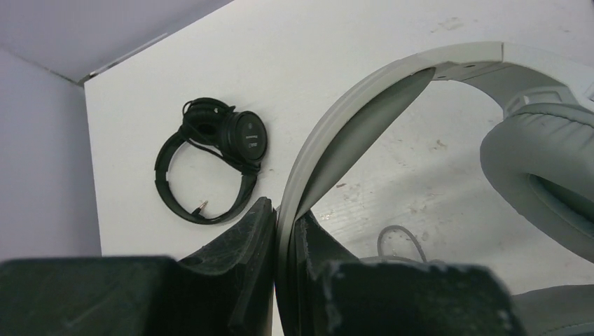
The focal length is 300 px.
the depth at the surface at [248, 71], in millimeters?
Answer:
Approximately 460 mm
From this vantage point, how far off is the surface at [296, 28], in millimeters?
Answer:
Approximately 448 mm
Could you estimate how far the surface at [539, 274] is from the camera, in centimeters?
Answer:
Approximately 29.9 cm
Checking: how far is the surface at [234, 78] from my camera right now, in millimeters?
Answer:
Approximately 465 mm
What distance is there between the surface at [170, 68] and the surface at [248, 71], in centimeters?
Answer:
Approximately 15.0 cm
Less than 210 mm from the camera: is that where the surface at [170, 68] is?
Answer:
No
